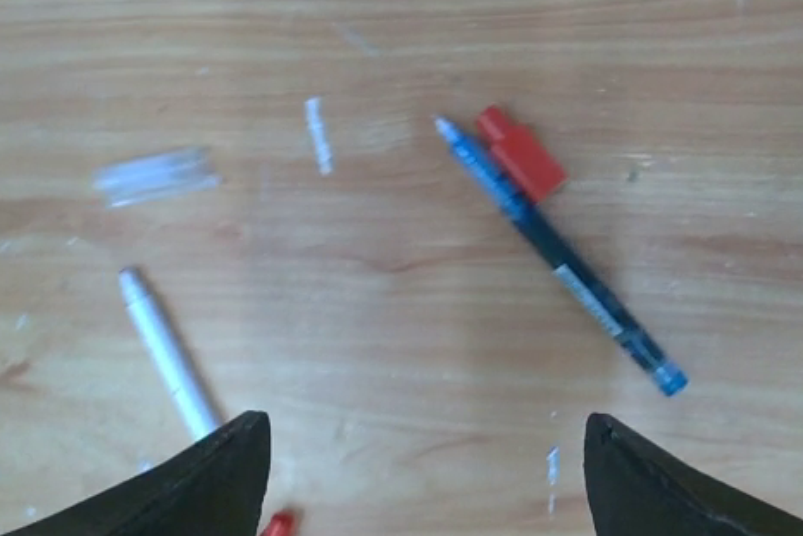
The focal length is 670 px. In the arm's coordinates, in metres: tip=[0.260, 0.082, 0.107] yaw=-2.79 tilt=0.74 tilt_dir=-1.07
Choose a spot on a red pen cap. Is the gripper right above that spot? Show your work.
Red pen cap: pixel (517, 152)
Going straight down, the gripper lands at: (447, 359)
Offset right in the image: about 0.024 m
Offset up in the image: about 0.070 m
Image right, in the arm's axes = (cos(yaw), sin(yaw)) = (cos(-2.79), sin(-2.79)) = (-0.939, -0.344)
Image up, in the arm's axes = (-sin(yaw), cos(yaw)) = (0.344, -0.939)
Move = offset right * image right + offset up * image up = 0.024 * (-0.939, -0.344) + 0.070 * (0.344, -0.939) = (0.002, -0.074) m
Target = tip + move = (0.260, 0.082) + (0.002, -0.074) = (0.262, 0.008) m
Length of the move = sqrt(0.002^2 + (-0.074)^2) = 0.074 m
Lined up (within 0.02 m)? 0.074 >= 0.02, so no
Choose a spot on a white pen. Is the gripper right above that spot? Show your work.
White pen: pixel (157, 335)
Going straight down, the gripper lands at: (447, 359)
Offset right in the image: about -0.107 m
Offset up in the image: about 0.007 m
Image right, in the arm's axes = (cos(yaw), sin(yaw)) = (cos(-2.79), sin(-2.79)) = (-0.939, -0.344)
Image up, in the arm's axes = (-sin(yaw), cos(yaw)) = (0.344, -0.939)
Move = offset right * image right + offset up * image up = -0.107 * (-0.939, -0.344) + 0.007 * (0.344, -0.939) = (0.103, 0.030) m
Target = tip + move = (0.260, 0.082) + (0.103, 0.030) = (0.363, 0.112) m
Length of the move = sqrt(0.103^2 + 0.030^2) = 0.107 m
Lined up (within 0.02 m)? 0.107 >= 0.02, so no
